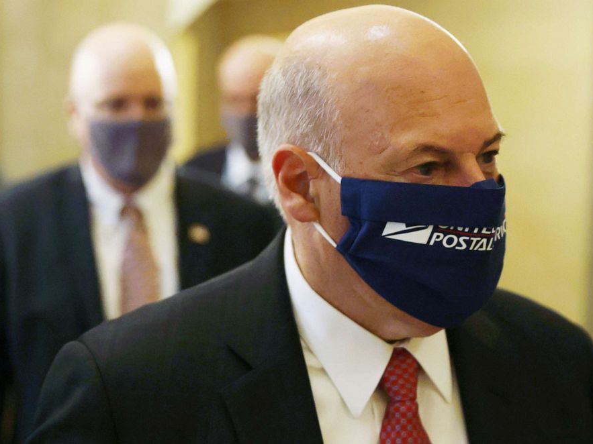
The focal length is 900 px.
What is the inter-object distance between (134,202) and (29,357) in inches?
28.0

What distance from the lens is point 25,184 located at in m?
3.27

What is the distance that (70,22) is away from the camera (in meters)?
6.95

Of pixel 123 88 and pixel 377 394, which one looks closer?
pixel 377 394

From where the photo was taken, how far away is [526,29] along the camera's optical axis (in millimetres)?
5722

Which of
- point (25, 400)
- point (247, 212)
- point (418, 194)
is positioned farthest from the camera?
point (247, 212)

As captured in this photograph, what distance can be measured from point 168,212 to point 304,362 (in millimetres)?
1622

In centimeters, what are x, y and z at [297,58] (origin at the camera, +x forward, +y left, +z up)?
(191, 0, 35)

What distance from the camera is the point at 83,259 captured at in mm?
3094

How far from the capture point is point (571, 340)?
6.79ft

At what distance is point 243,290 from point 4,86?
5.52 meters

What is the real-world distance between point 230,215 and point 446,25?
1.17 metres

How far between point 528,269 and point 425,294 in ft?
13.7

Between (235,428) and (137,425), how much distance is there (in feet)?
0.64

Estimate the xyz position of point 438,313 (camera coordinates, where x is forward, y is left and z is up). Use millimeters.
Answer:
(1752, -275, -178)

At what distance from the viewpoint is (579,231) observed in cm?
579

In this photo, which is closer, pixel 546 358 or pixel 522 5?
pixel 546 358

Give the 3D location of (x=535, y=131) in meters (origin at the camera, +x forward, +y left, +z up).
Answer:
(6.11, -1.62, 0.61)

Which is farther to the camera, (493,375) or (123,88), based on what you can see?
(123,88)

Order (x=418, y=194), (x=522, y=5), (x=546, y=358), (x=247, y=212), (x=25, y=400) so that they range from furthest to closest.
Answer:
(x=522, y=5)
(x=247, y=212)
(x=25, y=400)
(x=546, y=358)
(x=418, y=194)

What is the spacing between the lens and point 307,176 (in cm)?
188

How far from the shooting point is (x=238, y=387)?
1808 millimetres

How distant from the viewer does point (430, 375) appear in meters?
1.89
